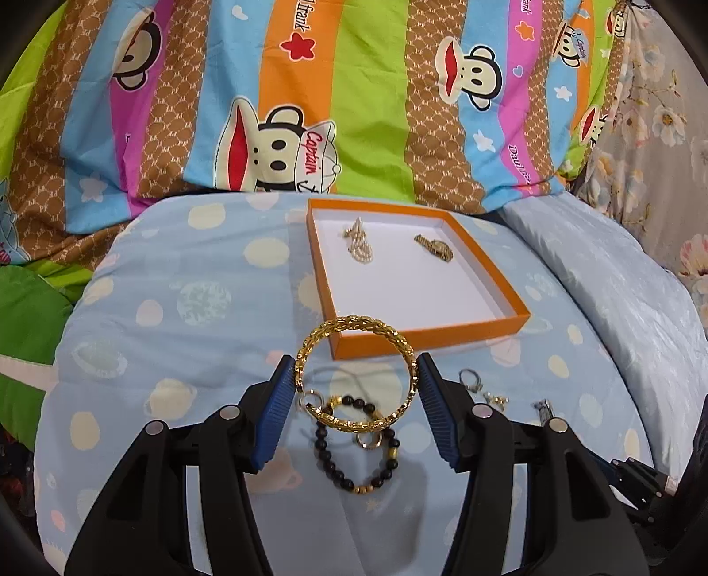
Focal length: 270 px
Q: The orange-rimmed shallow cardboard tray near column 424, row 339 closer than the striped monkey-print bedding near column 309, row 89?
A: yes
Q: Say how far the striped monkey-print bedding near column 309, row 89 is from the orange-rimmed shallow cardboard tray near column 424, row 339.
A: approximately 437 mm
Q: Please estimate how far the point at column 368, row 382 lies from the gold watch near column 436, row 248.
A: approximately 204 mm
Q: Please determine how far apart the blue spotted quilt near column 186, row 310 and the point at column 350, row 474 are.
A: approximately 185 mm
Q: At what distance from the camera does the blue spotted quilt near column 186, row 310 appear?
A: approximately 205 mm
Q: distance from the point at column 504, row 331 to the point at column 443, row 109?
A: approximately 477 mm
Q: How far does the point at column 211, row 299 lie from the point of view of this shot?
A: approximately 220 mm
